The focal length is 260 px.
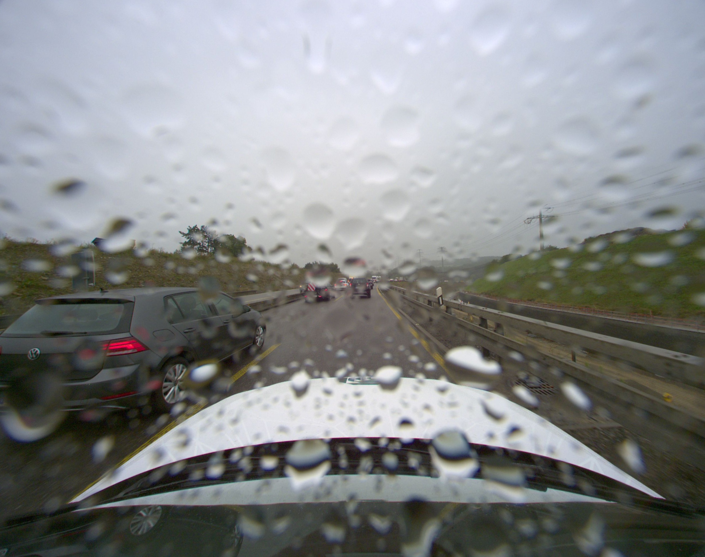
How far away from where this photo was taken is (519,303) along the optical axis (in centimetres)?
7971

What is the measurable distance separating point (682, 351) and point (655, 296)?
14.4 metres

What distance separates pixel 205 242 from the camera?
71464mm

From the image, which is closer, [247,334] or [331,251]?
[247,334]

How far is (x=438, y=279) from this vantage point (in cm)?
678

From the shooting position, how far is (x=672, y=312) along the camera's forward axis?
39.5m

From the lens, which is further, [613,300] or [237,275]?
[613,300]

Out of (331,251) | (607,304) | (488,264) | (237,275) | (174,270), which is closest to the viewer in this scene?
(488,264)

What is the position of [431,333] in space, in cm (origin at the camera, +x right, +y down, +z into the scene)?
(187, 142, 666)

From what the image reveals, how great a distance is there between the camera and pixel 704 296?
126ft

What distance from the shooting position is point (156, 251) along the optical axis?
3770 centimetres

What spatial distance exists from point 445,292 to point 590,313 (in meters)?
61.8

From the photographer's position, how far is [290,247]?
1675 cm

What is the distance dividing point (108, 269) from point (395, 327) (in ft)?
93.9

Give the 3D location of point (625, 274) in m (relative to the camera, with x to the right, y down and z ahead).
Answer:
(58.27, -0.46, 57.43)

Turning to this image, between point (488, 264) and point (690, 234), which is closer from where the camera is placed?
point (488, 264)

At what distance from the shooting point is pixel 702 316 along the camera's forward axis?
36185 millimetres

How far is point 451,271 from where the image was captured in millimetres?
6683

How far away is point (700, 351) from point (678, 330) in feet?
11.2

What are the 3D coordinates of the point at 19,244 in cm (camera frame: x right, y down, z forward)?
(-2588, -244, 2022)

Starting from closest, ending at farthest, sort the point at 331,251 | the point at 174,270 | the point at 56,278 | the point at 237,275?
the point at 331,251 < the point at 56,278 < the point at 174,270 < the point at 237,275

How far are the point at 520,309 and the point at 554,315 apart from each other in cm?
1779

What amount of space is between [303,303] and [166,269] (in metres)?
23.8
